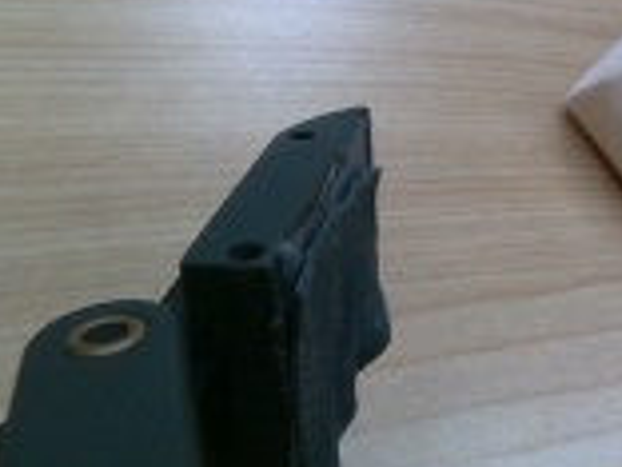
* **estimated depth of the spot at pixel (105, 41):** 0.166 m.
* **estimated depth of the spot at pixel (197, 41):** 0.170 m.
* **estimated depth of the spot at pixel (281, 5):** 0.181 m.
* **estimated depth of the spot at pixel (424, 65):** 0.177 m.
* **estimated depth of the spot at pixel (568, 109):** 0.175 m.
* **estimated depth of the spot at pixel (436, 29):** 0.184 m.
